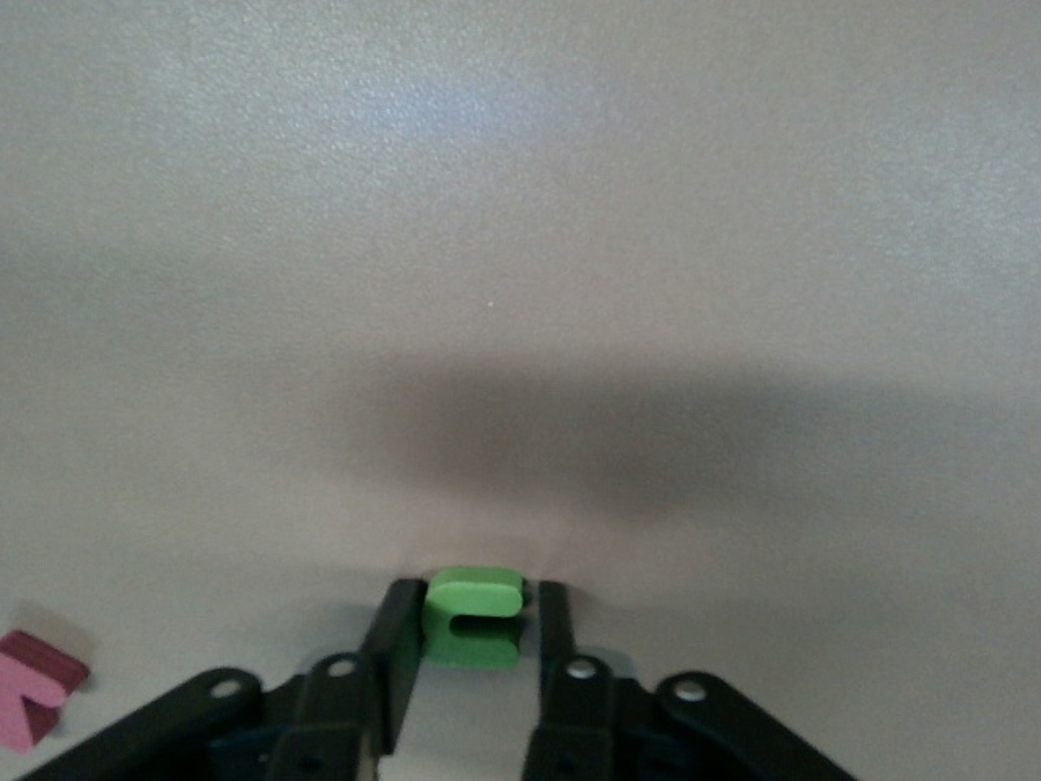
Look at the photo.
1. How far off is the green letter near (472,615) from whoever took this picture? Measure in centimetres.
Around 15.7 centimetres.
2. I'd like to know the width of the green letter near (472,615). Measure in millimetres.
It measures about 25 millimetres.
